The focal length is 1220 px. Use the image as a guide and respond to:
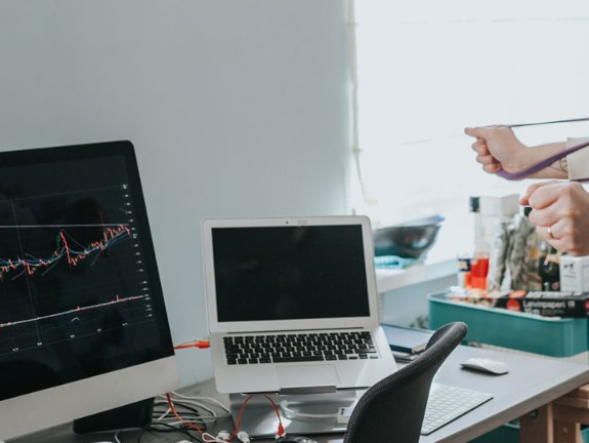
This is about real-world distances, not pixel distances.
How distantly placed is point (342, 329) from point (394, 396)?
71cm

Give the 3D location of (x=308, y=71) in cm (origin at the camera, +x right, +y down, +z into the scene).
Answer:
(3, -35, 287)

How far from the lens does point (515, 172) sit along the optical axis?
2138 mm

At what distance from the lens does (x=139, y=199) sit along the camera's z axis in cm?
225

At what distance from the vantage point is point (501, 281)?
3.14 meters

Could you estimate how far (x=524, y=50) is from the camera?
350cm

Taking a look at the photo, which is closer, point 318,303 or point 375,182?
point 318,303

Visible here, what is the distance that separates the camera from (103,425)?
7.46 feet

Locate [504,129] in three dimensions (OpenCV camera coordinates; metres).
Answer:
(0.39, -0.17, 2.27)

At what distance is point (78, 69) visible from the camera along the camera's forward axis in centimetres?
241

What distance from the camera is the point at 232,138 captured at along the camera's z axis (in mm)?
2718

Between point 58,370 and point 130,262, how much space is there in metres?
0.24

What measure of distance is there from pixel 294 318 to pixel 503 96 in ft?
4.14

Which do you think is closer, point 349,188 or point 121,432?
point 121,432

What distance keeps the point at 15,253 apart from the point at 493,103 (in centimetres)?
169

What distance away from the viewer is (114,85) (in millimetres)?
2478

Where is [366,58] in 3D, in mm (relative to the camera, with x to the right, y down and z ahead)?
(177, -401, 3007)

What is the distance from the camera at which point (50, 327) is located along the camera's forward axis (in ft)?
6.94

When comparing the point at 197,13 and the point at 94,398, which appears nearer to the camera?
the point at 94,398

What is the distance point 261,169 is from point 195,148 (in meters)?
0.20

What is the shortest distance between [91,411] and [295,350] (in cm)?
44
